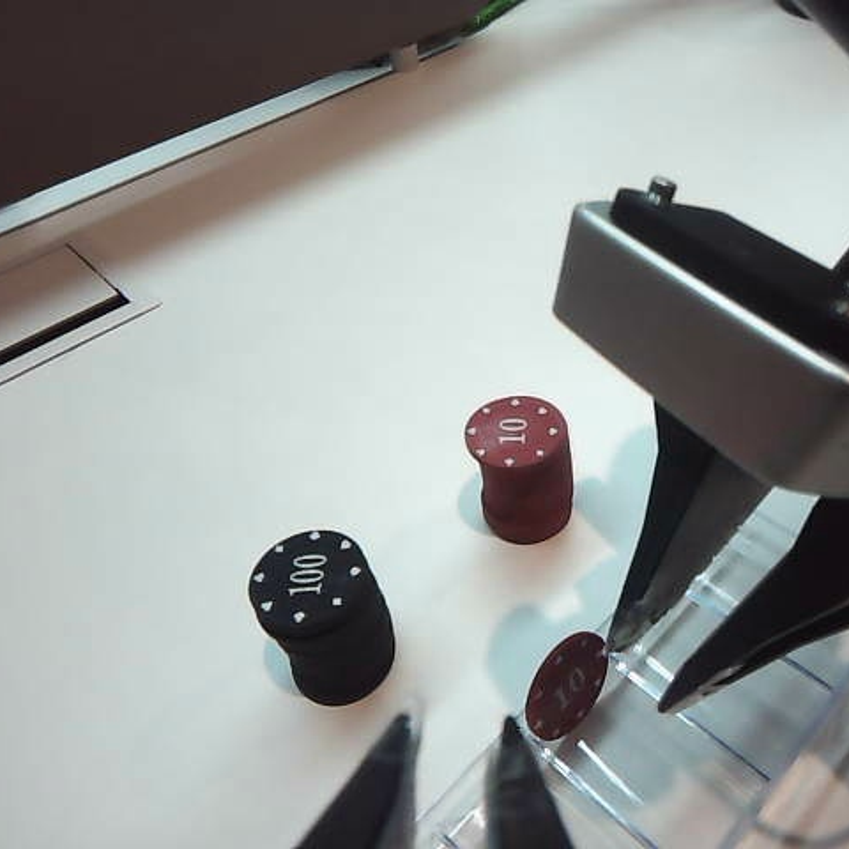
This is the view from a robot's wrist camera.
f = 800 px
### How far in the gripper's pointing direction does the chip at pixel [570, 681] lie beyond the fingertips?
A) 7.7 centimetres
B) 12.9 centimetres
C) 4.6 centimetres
B)

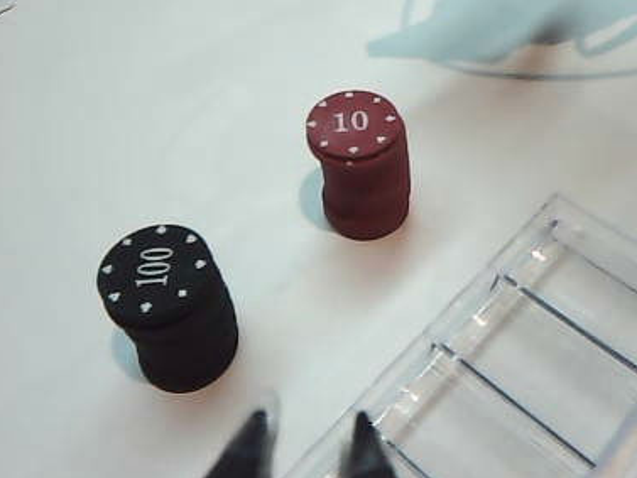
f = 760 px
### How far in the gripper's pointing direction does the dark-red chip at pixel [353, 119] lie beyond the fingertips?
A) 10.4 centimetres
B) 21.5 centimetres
B)

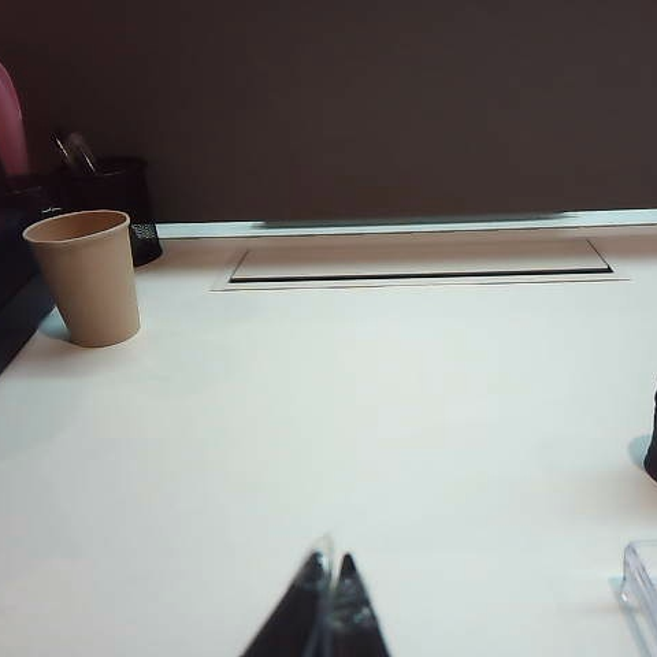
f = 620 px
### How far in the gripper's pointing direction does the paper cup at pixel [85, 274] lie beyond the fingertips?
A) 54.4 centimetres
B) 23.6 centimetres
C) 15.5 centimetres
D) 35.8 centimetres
D)

